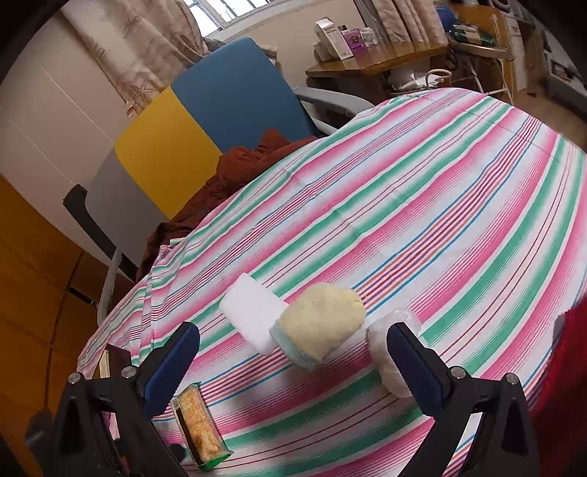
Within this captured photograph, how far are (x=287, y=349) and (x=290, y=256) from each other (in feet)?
0.415

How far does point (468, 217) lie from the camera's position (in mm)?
179

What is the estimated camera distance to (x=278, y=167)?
1.249 feet

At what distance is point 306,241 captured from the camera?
273mm

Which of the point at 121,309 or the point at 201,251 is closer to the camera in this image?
the point at 201,251

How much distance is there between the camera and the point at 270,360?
0.211 metres

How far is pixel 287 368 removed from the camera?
0.648ft

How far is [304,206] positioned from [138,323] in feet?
1.352

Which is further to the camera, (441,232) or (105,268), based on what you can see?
(105,268)

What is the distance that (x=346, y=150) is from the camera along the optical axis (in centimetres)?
32.6

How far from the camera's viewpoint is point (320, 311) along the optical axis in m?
0.171

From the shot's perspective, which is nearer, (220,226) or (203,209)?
(220,226)

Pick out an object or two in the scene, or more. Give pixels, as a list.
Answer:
- window (224,15)

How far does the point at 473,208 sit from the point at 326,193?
19.3 cm

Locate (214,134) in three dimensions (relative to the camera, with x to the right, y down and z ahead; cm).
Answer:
(-29.9, -47.0, 73.7)

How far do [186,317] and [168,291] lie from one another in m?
0.095

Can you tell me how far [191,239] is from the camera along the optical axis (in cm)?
40.7

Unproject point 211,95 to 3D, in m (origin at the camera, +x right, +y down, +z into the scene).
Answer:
(-0.307, -0.612, 0.651)
